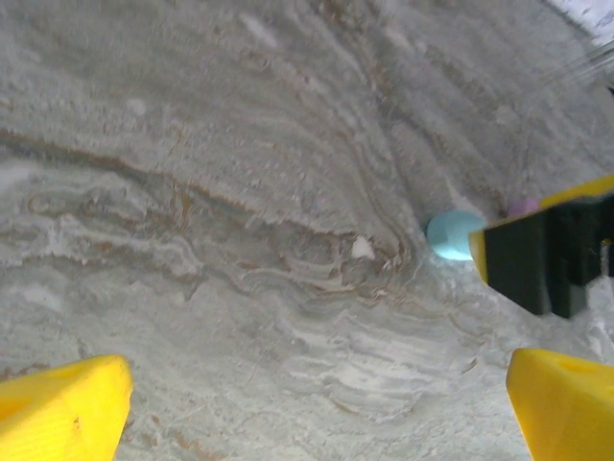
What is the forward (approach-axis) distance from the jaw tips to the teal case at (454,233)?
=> Around 217 mm
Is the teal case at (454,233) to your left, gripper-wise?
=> No
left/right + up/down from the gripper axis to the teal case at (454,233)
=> 116 mm to the right, 67 mm down
